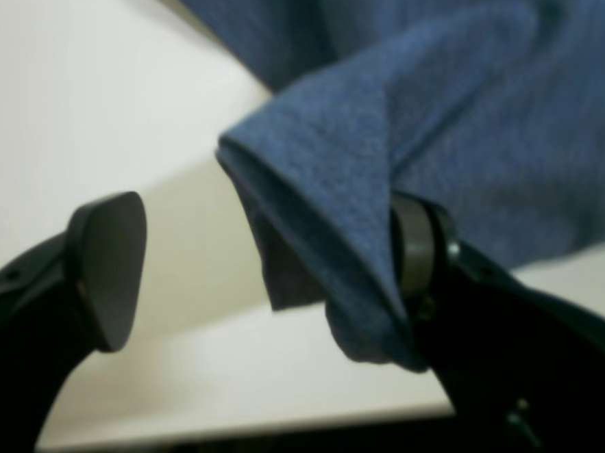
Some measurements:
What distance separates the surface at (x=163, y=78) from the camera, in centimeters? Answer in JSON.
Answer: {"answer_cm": 23.4}
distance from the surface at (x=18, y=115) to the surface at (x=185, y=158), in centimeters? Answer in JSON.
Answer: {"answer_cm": 14.9}
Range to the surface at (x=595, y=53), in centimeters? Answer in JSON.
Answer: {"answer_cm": 17.5}
